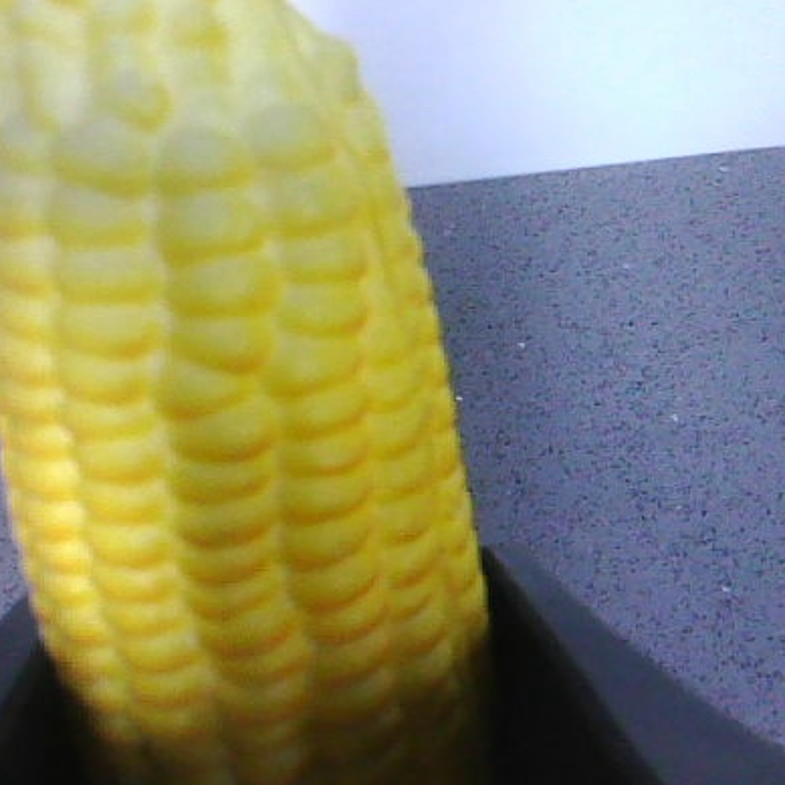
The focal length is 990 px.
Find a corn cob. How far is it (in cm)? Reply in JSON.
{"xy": [233, 455], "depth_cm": 8.2}
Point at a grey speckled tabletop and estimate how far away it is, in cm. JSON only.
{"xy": [707, 354], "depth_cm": 46.9}
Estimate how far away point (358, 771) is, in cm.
9.2
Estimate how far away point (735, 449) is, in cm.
44.3
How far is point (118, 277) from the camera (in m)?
0.079
